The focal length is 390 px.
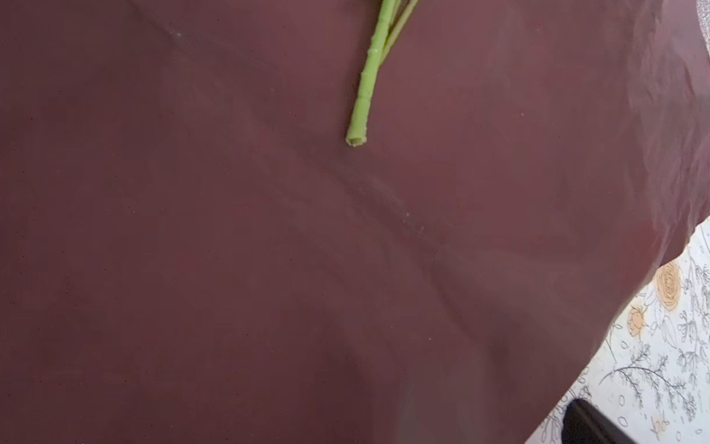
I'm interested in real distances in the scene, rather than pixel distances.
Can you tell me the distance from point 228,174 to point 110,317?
0.163ft

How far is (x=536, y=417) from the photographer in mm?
195

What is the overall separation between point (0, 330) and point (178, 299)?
39 millimetres

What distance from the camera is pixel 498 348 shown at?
18.4cm

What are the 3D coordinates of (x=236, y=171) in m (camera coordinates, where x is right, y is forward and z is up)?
(-0.039, 0.129, 0.016)

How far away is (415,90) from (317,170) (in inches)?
2.32

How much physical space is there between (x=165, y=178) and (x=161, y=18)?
4.7 cm

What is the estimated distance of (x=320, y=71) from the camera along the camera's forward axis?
0.478 ft

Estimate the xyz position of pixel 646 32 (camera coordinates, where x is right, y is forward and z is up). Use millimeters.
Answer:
(225, 283, 137)

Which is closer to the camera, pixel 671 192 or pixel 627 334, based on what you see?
pixel 627 334

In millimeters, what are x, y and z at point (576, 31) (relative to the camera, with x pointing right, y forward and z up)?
(140, 233, 113)

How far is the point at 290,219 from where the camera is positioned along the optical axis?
13.8cm

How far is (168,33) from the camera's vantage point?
0.121 metres

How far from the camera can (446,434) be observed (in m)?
0.166

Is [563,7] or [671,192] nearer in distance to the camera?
[563,7]

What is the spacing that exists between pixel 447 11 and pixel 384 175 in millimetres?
85

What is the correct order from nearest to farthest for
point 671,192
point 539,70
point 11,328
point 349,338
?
point 11,328 → point 349,338 → point 539,70 → point 671,192

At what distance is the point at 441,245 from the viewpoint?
0.170 m

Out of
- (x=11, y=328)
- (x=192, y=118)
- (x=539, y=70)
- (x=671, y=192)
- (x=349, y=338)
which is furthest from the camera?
(x=671, y=192)

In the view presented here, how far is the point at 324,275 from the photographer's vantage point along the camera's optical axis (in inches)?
5.61

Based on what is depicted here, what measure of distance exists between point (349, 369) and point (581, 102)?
0.666ft

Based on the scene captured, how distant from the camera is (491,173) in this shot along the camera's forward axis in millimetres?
187

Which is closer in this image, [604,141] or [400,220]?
[400,220]
